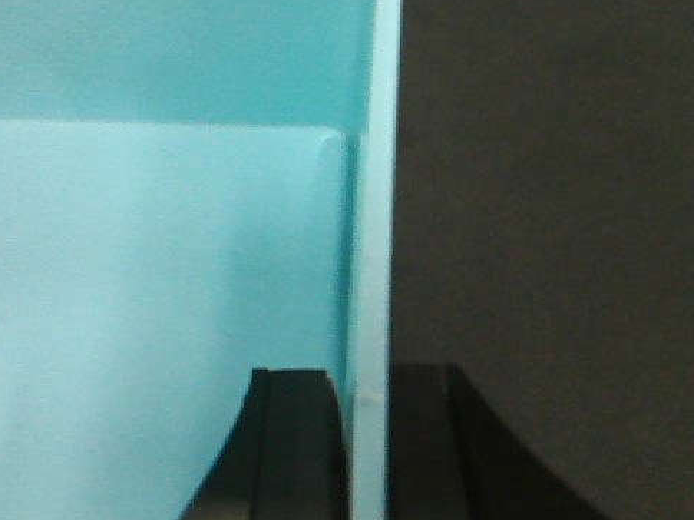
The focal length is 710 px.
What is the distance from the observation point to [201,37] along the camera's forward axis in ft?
0.751

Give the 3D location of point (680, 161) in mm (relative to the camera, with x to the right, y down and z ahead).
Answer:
(215, -64, 461)

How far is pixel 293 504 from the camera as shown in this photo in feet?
0.285

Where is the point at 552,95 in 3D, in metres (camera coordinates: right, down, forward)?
(0.142, -0.114, 0.488)

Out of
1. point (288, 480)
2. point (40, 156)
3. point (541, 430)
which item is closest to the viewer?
point (288, 480)

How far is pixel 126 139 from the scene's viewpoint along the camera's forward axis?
23.3 cm

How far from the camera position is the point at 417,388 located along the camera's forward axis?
108 mm

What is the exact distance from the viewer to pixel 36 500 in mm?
201

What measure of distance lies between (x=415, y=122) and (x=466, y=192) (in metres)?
0.065

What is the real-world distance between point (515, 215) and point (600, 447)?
0.466ft

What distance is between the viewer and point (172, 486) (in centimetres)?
20.7

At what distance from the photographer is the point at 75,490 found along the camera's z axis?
203 millimetres

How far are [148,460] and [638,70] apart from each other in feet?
1.422

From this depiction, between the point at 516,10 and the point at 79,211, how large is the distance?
39.6 cm

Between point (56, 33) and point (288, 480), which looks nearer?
point (288, 480)

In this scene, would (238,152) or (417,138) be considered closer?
(238,152)

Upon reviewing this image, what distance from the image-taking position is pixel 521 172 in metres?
0.459

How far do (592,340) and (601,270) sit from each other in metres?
0.044

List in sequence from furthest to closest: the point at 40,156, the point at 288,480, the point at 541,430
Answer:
the point at 541,430, the point at 40,156, the point at 288,480

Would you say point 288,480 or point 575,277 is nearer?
point 288,480

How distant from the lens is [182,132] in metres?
0.234

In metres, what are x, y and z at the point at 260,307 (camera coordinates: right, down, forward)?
(-0.026, 0.014, 0.215)

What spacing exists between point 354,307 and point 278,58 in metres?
0.135
